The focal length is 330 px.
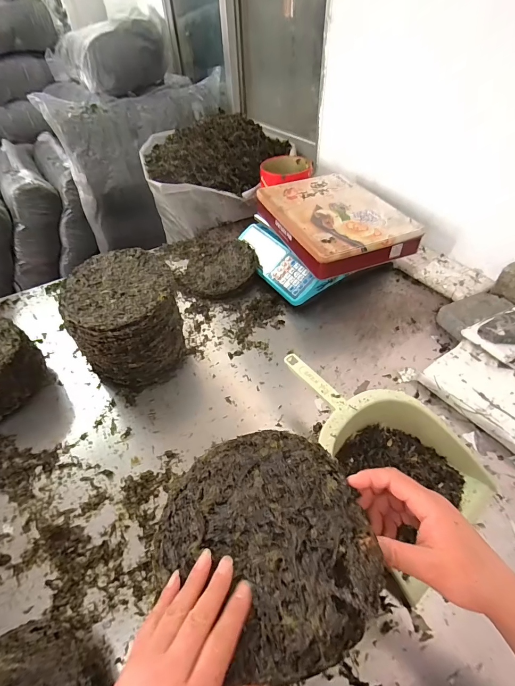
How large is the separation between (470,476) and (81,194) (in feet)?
5.79

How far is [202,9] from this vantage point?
5.493ft

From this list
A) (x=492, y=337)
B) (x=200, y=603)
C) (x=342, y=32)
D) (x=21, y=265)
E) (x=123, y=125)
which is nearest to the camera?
(x=200, y=603)

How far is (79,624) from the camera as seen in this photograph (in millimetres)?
412

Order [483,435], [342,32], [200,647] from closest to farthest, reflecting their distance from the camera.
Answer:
1. [200,647]
2. [483,435]
3. [342,32]

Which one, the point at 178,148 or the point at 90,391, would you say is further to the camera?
the point at 178,148

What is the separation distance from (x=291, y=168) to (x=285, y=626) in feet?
3.94

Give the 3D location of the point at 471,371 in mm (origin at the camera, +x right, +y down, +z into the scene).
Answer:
(418, 56, 637)

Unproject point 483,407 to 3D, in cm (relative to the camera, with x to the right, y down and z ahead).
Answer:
(40.2, 11.5, 57.8)

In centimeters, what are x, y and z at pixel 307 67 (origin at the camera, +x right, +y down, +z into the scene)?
(19.1, -105.7, 124.8)

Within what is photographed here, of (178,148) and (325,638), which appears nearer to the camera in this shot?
(325,638)

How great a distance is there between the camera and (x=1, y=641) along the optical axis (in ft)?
1.19

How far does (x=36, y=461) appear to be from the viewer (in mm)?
565

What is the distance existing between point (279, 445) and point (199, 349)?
1.404 ft

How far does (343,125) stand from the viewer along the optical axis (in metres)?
1.08

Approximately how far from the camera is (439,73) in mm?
822

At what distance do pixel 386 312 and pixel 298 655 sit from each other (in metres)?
0.73

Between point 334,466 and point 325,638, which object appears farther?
point 334,466

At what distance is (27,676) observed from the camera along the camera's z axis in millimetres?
343

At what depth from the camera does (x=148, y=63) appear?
5.030 ft

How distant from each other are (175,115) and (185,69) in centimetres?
64.5

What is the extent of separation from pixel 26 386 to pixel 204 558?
55.6 centimetres

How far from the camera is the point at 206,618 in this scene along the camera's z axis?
24.1 cm
